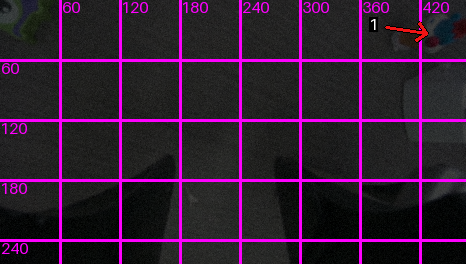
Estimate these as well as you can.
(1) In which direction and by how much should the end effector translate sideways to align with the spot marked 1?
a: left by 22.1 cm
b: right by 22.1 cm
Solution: b
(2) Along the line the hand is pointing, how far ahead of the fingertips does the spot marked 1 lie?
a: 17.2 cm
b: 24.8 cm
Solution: a
